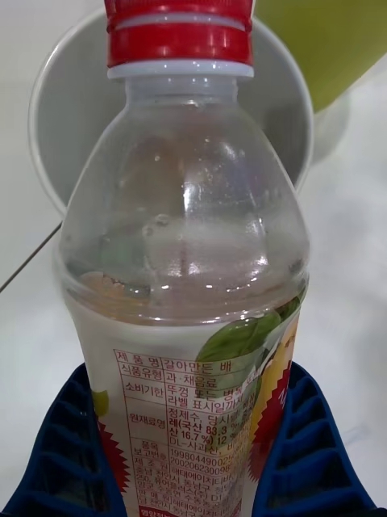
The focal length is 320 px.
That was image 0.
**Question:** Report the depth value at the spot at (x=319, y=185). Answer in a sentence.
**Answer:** From the lens, the spot at (x=319, y=185) is about 46.8 cm away.

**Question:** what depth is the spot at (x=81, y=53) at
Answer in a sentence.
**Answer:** From where the picture was taken, the spot at (x=81, y=53) is about 23.5 cm away.

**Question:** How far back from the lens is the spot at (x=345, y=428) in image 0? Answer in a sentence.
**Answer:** From the lens, the spot at (x=345, y=428) in image 0 is about 43.7 cm away.

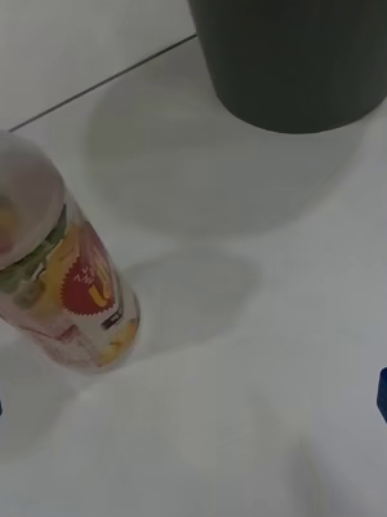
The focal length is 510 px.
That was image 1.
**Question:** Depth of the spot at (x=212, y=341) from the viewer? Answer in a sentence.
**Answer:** The spot at (x=212, y=341) lies at roughly 32.7 cm from the camera.

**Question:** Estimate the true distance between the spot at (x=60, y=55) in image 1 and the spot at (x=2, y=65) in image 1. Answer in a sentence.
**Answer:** The spot at (x=60, y=55) in image 1 and the spot at (x=2, y=65) in image 1 sit about 6.2 cm from each other.

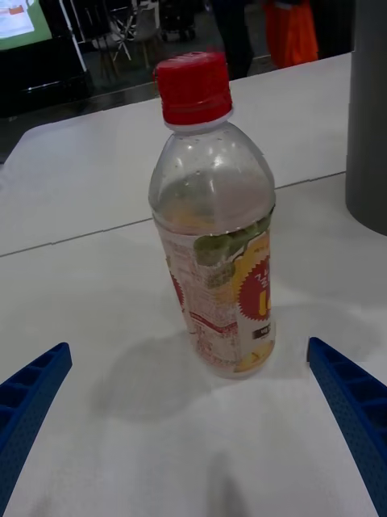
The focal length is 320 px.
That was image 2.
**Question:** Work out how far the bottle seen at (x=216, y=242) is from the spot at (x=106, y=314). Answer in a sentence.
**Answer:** The spot at (x=106, y=314) lies at a distance from the bottle seen at (x=216, y=242) of about 19.8 cm.

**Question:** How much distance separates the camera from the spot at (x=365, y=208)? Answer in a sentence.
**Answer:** The distance from the camera to the spot at (x=365, y=208) is 33.4 cm.

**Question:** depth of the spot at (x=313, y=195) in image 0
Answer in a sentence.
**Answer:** The spot at (x=313, y=195) in image 0 lies at roughly 46.7 cm from the camera.

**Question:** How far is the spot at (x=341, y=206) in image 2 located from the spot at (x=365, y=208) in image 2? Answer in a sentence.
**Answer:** As the crow flies, the spot at (x=341, y=206) in image 2 to the spot at (x=365, y=208) in image 2 is 4.6 cm.

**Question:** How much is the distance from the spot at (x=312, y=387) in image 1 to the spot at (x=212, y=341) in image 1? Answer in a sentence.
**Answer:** As the crow flies, the spot at (x=312, y=387) in image 1 to the spot at (x=212, y=341) in image 1 is 6.8 cm.

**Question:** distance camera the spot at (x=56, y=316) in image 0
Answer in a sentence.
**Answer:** From the lens, the spot at (x=56, y=316) in image 0 is about 42.8 cm away.

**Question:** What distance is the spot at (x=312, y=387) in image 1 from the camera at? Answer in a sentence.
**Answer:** Measured from the camera, the spot at (x=312, y=387) in image 1 is 30.2 cm away.

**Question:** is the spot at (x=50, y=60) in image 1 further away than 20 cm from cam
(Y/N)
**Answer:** Y

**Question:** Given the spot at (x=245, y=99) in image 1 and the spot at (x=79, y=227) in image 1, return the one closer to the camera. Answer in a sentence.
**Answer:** Weighing the spot at (x=245, y=99) in image 1 against the spot at (x=79, y=227) in image 1 for camera distance, the nearer is the spot at (x=79, y=227) in image 1.

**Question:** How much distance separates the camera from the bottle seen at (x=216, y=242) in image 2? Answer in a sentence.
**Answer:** The distance from the camera to the bottle seen at (x=216, y=242) in image 2 is 15.7 cm.

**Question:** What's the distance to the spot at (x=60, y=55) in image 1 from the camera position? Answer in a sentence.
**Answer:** The spot at (x=60, y=55) in image 1 has a depth from the camera of 49.0 cm.

